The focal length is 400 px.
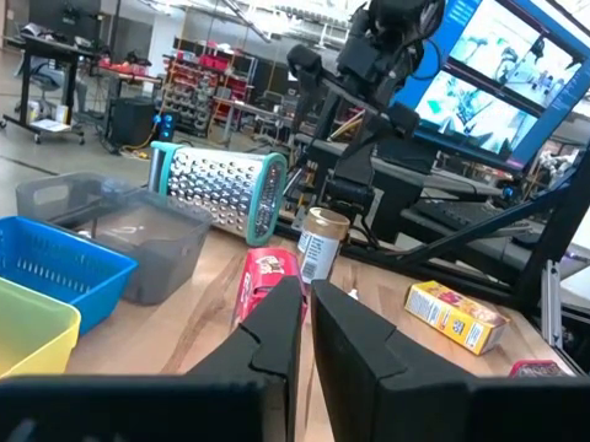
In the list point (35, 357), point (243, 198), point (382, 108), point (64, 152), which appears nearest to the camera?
point (35, 357)

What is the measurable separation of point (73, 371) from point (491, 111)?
128.6cm

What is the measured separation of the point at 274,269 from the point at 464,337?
40.0 cm

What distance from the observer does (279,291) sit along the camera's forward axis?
0.313ft

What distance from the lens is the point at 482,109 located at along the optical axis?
1.22m

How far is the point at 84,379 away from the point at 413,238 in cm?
107.9

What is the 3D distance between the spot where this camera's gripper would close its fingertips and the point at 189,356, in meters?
0.32

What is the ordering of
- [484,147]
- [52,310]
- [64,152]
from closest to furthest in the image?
1. [52,310]
2. [484,147]
3. [64,152]

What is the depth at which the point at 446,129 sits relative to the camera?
1.21 meters

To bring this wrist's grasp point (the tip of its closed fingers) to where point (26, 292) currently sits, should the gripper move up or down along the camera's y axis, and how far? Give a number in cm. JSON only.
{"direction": "down", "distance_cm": 3.6}

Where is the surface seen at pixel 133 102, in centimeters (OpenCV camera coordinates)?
(-154.0, -112.9, 369.4)

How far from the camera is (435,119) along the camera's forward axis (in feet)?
3.85

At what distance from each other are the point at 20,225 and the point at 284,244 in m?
0.43

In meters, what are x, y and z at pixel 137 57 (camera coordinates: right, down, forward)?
(-1.631, -1.692, 4.002)

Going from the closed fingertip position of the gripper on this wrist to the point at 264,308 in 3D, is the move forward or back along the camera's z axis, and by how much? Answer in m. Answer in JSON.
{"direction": "back", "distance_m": 0.026}

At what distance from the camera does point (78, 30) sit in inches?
142.09

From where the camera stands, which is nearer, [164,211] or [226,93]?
[164,211]

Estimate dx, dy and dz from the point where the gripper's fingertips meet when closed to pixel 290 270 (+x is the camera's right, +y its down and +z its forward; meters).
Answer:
(-0.007, 0.019, 0.203)

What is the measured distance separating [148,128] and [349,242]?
3640 mm

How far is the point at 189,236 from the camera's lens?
1.481 ft

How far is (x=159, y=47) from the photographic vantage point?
13.183ft

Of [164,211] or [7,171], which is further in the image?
[7,171]

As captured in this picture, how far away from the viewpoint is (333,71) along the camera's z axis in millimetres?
512

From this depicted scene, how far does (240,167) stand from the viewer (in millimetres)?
682

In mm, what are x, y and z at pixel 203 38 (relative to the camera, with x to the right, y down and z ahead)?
(-935, -1855, 3993)

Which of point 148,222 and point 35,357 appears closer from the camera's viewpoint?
point 35,357

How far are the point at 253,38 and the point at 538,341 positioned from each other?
3.90 m
